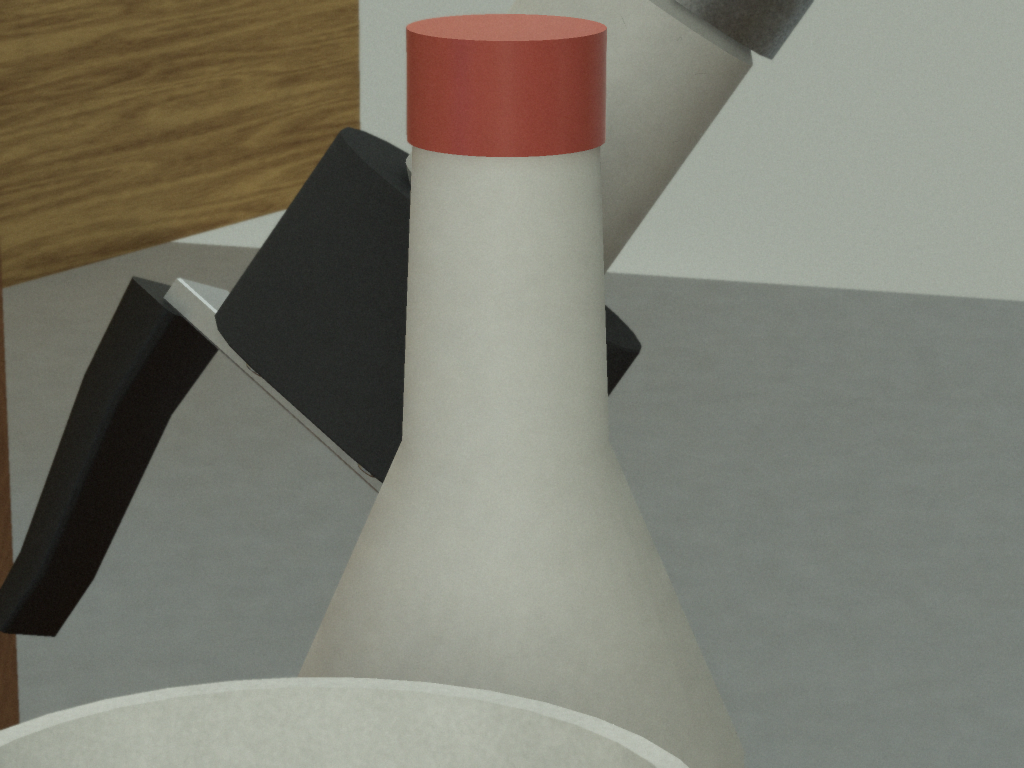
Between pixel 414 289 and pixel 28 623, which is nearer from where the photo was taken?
pixel 414 289

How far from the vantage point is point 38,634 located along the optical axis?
0.66 meters

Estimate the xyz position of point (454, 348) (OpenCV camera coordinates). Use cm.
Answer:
(-0.9, -0.5, 45.4)

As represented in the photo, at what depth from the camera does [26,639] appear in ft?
10.53

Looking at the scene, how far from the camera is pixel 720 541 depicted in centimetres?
355.0

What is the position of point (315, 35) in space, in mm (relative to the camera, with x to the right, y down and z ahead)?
(-354, -628, 5488)

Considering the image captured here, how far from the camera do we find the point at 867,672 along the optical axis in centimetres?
311.6

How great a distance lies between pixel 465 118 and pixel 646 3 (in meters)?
0.15

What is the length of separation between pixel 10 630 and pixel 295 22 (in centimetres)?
483.6

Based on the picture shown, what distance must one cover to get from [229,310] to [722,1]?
0.12 m

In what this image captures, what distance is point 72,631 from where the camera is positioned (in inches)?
127.30

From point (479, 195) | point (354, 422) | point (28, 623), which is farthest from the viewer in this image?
point (28, 623)

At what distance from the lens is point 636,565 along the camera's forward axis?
464mm

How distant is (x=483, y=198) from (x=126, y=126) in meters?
4.67

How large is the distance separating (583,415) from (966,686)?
8.768 ft

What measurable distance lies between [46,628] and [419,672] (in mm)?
227

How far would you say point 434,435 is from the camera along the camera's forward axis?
45.9 centimetres

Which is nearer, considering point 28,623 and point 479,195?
point 479,195

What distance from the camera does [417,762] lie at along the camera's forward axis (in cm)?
32.2

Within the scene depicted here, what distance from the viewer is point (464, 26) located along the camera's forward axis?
0.46 meters

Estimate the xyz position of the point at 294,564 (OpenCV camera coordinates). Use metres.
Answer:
(-0.247, 0.205, 3.461)

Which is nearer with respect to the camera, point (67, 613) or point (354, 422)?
point (354, 422)

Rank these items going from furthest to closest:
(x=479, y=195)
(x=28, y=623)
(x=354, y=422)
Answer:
(x=28, y=623)
(x=354, y=422)
(x=479, y=195)
